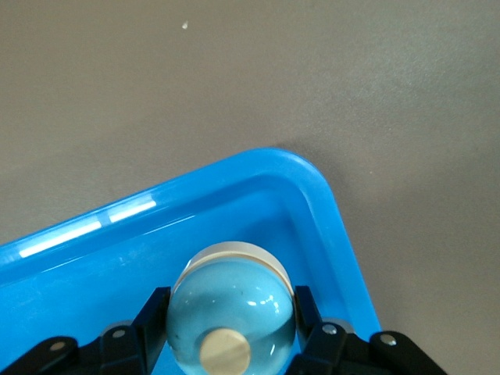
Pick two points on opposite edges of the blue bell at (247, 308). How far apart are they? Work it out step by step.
Actual span: about 5.6 cm
Edges: (168, 308), (294, 308)
Apparent span = 294 - 168 = 126 px
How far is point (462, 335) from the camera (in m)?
0.191
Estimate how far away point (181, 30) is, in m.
0.188
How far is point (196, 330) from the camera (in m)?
0.122
